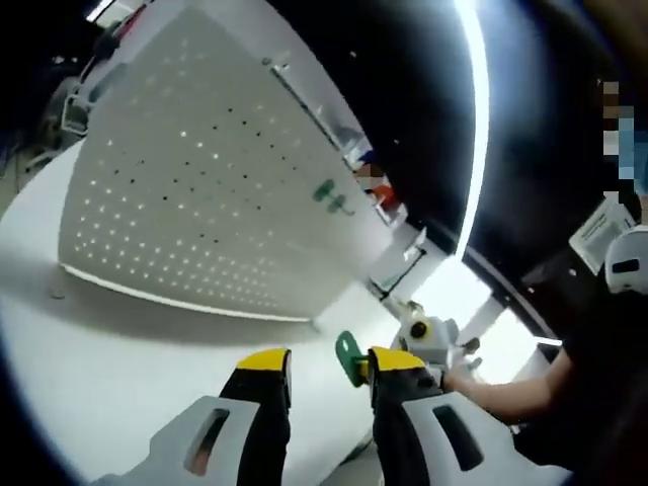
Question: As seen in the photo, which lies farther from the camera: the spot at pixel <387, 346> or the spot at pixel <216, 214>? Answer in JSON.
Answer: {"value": "spot at pixel <387, 346>"}

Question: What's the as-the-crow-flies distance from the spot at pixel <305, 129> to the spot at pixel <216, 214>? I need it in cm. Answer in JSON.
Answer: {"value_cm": 16.8}

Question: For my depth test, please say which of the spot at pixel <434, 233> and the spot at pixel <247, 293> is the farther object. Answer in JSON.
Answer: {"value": "spot at pixel <434, 233>"}

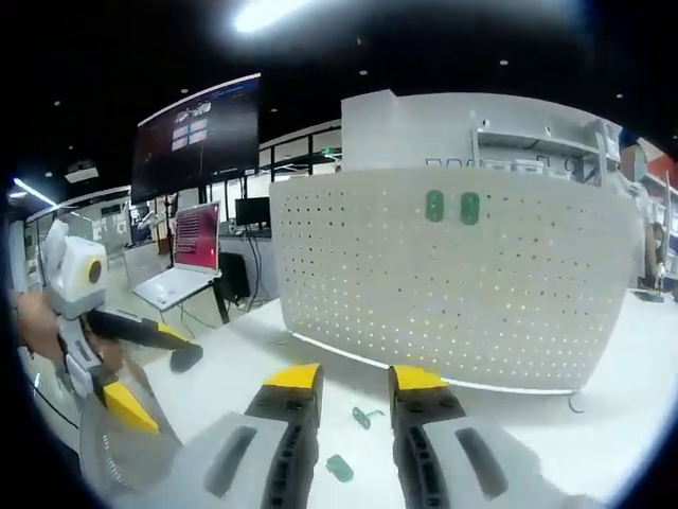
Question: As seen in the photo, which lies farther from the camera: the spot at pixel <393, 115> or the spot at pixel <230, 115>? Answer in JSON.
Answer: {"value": "spot at pixel <393, 115>"}

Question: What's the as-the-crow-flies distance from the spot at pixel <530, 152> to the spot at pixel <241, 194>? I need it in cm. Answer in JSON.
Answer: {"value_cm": 599.0}

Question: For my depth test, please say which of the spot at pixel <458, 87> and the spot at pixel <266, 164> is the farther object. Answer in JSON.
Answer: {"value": "spot at pixel <266, 164>"}

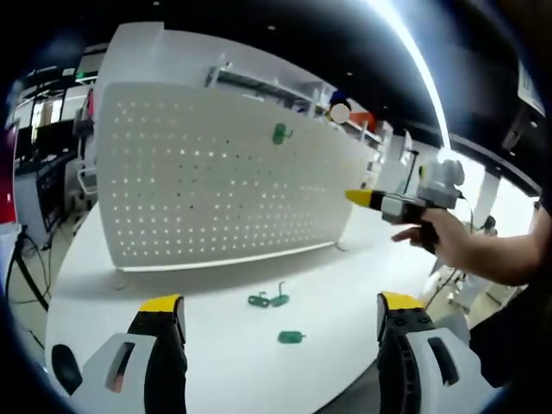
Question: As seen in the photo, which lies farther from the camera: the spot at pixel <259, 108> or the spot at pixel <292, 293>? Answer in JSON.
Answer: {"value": "spot at pixel <292, 293>"}

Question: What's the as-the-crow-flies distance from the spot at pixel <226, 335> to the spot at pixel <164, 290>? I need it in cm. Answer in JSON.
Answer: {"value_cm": 15.7}

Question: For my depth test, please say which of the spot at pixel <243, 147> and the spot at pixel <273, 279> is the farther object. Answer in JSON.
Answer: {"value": "spot at pixel <273, 279>"}

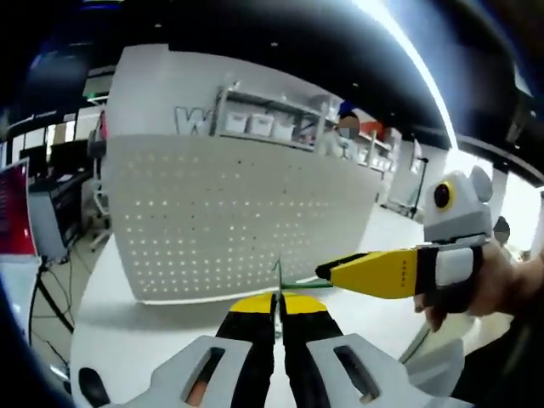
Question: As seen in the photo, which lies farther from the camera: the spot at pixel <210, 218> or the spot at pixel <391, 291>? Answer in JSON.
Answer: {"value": "spot at pixel <210, 218>"}

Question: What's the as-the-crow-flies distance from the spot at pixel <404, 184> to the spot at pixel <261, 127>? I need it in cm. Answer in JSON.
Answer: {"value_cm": 439.1}

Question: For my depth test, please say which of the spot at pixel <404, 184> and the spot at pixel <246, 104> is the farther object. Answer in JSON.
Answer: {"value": "spot at pixel <404, 184>"}

